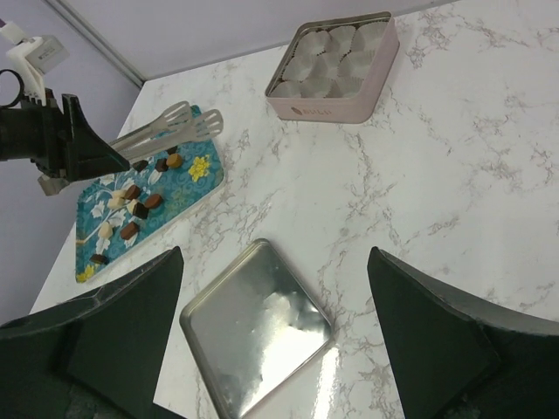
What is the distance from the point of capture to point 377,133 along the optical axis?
513 mm

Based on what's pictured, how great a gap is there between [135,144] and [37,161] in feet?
0.455

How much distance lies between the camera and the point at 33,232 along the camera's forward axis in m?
0.791

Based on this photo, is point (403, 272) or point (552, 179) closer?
point (403, 272)

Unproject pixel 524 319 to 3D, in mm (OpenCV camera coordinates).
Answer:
(53, 24, 72)

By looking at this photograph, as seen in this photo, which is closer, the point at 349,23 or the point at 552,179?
the point at 552,179

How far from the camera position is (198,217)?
61.2cm

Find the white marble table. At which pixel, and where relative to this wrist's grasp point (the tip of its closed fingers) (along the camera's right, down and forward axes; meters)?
(454,175), offset (0.226, -0.066, 0.281)

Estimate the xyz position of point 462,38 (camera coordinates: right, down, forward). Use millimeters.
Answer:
(283, -264, 518)

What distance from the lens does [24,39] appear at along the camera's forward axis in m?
0.367

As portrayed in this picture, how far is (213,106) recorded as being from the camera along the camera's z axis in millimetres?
745

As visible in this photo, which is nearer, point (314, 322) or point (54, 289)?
point (314, 322)

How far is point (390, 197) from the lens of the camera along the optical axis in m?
0.457

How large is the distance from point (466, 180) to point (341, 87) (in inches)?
9.89

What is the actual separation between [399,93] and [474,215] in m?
0.231

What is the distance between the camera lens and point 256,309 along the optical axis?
0.474 meters

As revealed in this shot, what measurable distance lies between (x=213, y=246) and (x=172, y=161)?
0.751 ft

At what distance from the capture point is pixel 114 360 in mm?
89
